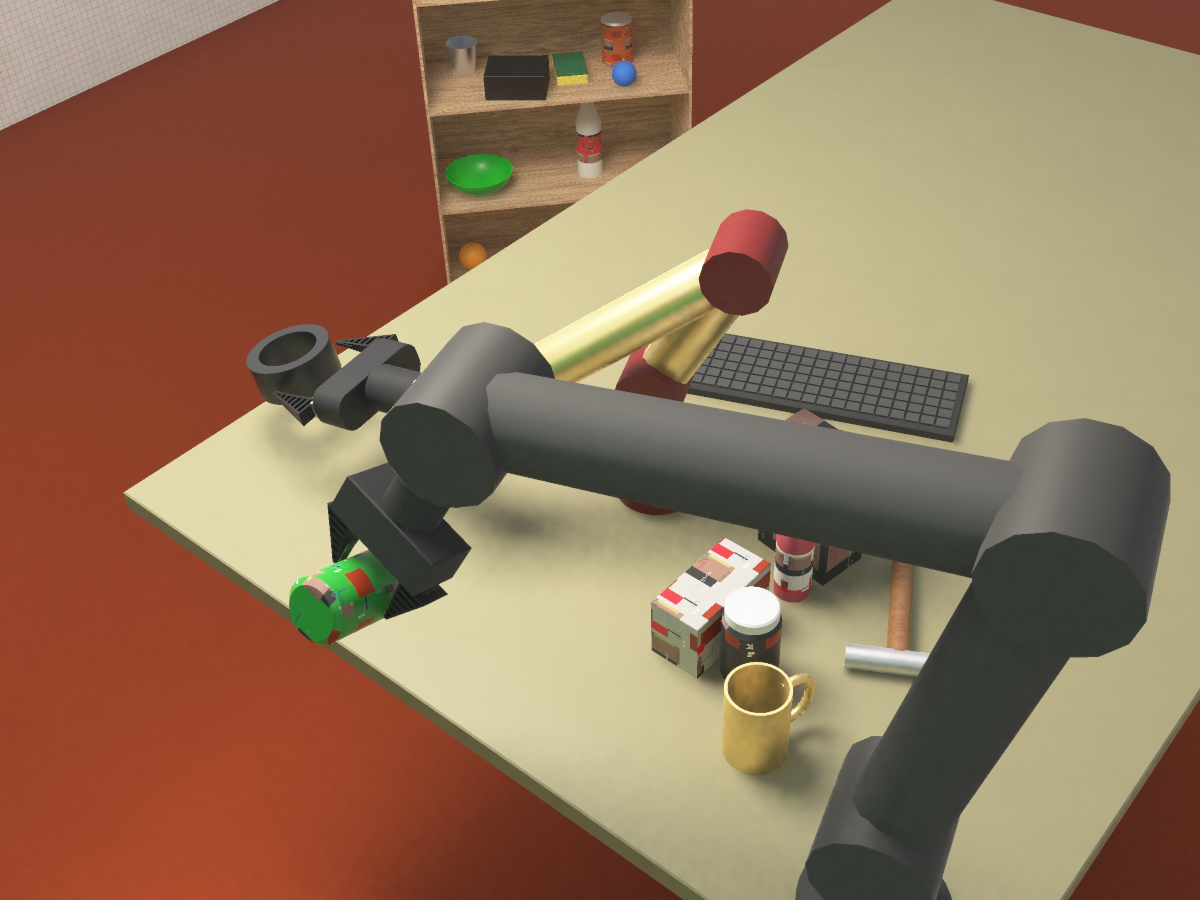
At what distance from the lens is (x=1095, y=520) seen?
2.806 ft

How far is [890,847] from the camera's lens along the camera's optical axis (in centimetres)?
111.9

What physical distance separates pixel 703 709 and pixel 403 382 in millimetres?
510

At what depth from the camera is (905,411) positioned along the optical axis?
1810 millimetres

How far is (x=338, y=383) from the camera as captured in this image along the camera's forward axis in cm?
167.7

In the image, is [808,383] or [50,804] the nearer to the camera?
[808,383]

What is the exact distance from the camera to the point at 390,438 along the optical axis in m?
1.144

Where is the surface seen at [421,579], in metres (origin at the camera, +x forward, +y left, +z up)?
(1.207, 0.152, -0.110)

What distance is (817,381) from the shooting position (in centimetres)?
185.8

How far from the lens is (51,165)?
13.507 feet

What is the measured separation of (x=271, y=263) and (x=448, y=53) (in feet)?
2.553

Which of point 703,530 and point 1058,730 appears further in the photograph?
point 703,530

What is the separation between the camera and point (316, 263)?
144.67 inches

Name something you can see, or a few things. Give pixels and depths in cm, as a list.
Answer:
- jar [341, 598]: 122.2 cm
- keyboard [833, 386]: 184.9 cm

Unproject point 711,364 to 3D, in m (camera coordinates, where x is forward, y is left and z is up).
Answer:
(1.893, -0.149, 0.114)

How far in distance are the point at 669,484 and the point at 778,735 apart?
445mm

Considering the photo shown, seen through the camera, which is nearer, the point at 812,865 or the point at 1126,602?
the point at 1126,602

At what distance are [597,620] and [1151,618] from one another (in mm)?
606
